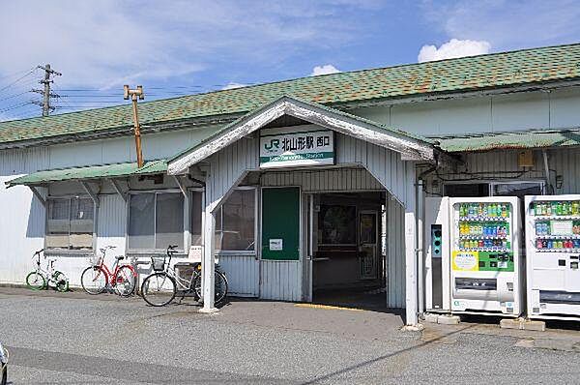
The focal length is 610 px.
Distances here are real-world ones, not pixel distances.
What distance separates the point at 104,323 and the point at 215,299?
265 centimetres

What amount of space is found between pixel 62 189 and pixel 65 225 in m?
1.01

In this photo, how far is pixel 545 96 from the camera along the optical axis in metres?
10.9

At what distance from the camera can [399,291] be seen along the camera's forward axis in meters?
12.1

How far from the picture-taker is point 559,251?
9688 millimetres

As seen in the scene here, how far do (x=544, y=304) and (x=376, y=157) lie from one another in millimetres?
3579

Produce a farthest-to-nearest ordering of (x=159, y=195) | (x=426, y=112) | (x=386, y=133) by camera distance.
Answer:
(x=159, y=195) → (x=426, y=112) → (x=386, y=133)

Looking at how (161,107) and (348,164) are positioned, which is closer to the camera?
(348,164)

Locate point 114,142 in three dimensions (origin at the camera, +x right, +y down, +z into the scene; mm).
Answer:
(-4661, -1323, 16172)

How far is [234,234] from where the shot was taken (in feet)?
46.2

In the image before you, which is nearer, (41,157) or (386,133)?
(386,133)

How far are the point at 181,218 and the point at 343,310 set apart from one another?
487 cm

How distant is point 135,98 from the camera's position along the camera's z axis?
1543 cm

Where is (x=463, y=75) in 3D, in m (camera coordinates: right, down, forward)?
(3.45, -2.31, 12.09)

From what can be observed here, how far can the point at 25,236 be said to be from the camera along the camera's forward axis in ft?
56.7

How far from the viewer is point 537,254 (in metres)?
9.84

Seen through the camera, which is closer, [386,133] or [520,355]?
[520,355]

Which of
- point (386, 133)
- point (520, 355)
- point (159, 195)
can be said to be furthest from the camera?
point (159, 195)

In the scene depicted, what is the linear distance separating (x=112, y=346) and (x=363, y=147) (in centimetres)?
518

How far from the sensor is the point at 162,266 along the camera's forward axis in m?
13.9

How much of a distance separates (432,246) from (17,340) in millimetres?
6956

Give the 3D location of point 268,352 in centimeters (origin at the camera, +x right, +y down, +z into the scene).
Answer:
(-30, 220, 836)

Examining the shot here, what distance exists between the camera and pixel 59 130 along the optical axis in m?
17.5
